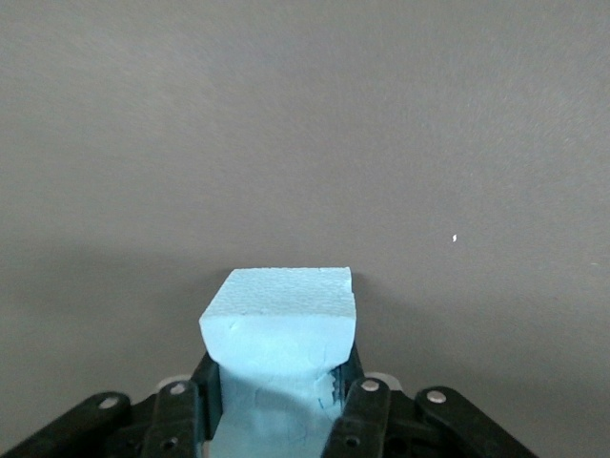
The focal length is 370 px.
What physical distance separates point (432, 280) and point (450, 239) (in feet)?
0.08

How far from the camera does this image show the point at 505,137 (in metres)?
0.19

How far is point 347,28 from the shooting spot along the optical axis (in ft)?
0.64

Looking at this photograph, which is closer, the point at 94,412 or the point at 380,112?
the point at 94,412

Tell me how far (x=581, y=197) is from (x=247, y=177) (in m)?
0.18

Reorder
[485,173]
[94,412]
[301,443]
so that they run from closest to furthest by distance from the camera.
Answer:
1. [94,412]
2. [301,443]
3. [485,173]

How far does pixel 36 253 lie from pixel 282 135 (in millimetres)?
163

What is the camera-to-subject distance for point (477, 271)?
0.20 m

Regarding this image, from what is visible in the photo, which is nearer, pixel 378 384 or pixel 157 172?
pixel 378 384

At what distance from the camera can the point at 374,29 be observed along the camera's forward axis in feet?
0.63

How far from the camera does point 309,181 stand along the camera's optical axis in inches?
8.00

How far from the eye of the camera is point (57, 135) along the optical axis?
21.0cm

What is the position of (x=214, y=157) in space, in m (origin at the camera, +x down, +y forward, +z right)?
(-0.042, 0.206, -0.052)

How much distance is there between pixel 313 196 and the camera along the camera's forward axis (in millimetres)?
204

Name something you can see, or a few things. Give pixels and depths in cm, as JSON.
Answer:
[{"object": "block", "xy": [281, 315], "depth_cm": 12.7}]

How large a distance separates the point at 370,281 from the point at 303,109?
101 millimetres

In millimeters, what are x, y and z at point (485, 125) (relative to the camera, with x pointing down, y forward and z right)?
(-57, 194, 94)

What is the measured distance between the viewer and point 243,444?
5.27 inches
